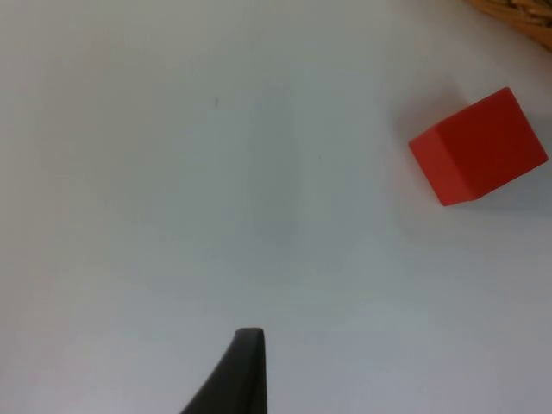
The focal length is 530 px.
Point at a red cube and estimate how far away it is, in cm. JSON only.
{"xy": [476, 149], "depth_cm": 29.8}
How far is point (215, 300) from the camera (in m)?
0.330
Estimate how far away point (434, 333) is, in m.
0.335
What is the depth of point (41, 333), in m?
0.322
